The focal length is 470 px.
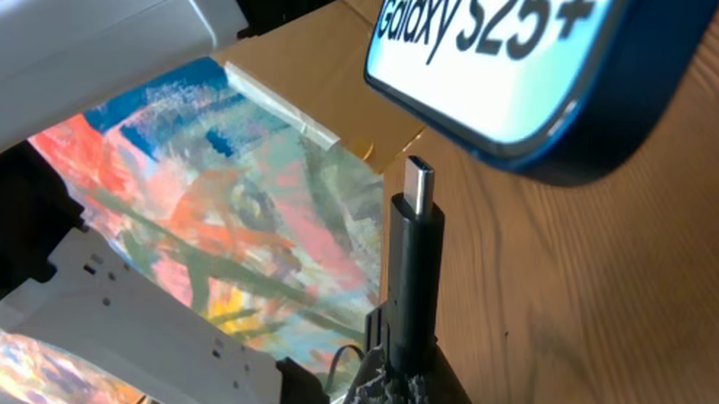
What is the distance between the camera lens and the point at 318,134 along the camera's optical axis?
88.6 cm

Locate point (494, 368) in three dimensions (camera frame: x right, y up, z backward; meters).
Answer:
(0.123, -0.151, -0.418)

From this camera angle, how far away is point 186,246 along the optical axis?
1.101 meters

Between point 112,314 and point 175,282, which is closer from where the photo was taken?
point 112,314

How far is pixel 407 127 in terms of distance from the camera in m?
0.854

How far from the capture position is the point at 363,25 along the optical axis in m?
0.749

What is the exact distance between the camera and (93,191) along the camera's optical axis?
1013mm

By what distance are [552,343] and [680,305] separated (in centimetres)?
10.5

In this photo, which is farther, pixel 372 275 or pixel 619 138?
pixel 372 275

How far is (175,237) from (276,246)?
0.228 meters

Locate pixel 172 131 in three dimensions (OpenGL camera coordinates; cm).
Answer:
(-35.0, 13.2, -91.3)

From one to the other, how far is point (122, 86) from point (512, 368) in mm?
359

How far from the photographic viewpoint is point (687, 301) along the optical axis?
30.6cm

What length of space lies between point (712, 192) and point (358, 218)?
0.734 meters

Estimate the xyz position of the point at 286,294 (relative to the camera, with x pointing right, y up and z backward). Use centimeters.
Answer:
(-17.8, -23.0, -118.3)

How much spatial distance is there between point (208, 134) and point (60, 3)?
29.15 inches

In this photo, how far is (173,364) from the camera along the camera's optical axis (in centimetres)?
32.4

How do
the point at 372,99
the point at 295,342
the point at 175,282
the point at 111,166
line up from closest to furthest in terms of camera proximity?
the point at 372,99
the point at 111,166
the point at 175,282
the point at 295,342

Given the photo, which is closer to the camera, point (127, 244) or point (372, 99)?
point (372, 99)

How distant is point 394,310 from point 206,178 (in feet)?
3.114

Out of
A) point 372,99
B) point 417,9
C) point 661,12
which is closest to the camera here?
point 661,12

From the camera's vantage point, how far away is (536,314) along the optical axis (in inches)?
16.14

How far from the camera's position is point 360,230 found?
1.035 meters
